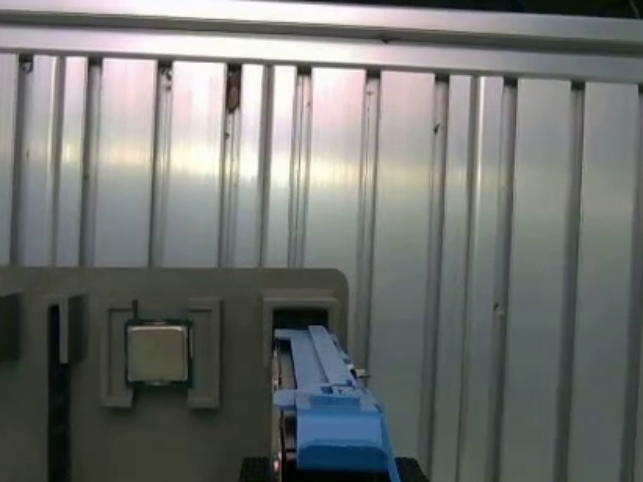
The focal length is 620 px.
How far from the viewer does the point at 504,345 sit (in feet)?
1.203

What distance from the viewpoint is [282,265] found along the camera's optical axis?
13.93 inches

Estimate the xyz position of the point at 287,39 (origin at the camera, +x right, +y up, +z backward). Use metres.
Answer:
(-0.020, 0.116, -0.358)

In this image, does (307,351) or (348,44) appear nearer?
(307,351)

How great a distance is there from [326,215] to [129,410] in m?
0.156

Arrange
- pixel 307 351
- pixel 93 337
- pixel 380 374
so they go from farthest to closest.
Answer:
pixel 380 374 > pixel 93 337 > pixel 307 351

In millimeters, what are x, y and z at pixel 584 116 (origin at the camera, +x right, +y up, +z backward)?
(153, 72, -370)

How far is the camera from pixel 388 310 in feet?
1.180

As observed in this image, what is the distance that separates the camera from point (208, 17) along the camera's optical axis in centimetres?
35.2

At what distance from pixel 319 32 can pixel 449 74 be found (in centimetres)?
7.9

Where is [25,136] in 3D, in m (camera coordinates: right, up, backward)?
(-0.171, 0.060, -0.349)

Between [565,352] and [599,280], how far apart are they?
4.6cm

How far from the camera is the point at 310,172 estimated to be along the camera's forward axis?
1.172ft

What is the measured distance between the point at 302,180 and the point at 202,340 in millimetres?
106

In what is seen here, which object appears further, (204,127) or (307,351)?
(204,127)

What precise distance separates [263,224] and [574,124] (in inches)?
7.54

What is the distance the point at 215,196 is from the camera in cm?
35.3

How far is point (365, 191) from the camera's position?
1.185 feet

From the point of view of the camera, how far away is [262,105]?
0.356 meters

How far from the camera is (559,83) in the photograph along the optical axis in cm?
36.9

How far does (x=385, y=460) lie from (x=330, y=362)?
0.206 ft

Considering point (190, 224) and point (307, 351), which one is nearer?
point (307, 351)

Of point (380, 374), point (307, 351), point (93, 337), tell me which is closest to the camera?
point (307, 351)
